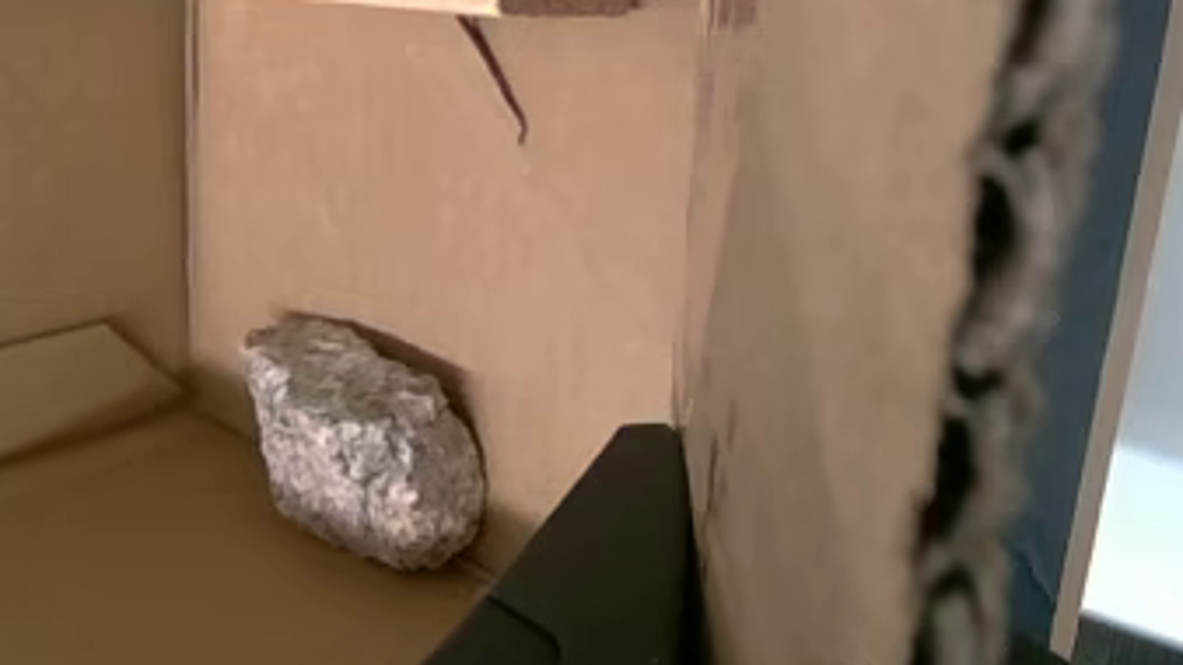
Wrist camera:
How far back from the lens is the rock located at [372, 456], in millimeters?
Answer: 281 millimeters
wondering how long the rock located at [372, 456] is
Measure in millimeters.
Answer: 62 millimeters
